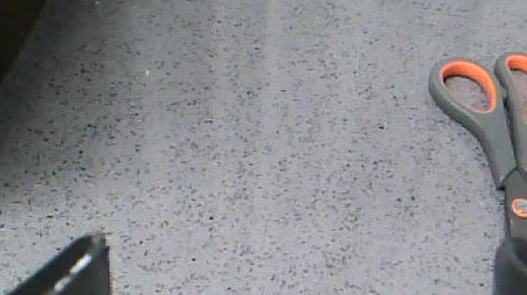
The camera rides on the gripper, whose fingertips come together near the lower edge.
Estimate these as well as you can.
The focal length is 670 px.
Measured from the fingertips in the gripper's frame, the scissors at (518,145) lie 4.4 inches to the right, 3.1 inches down and 8.9 inches forward.
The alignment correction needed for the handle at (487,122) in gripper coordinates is 3.9 inches to the right and 2.7 inches down.
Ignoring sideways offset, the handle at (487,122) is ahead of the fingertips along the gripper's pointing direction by 9.4 inches.
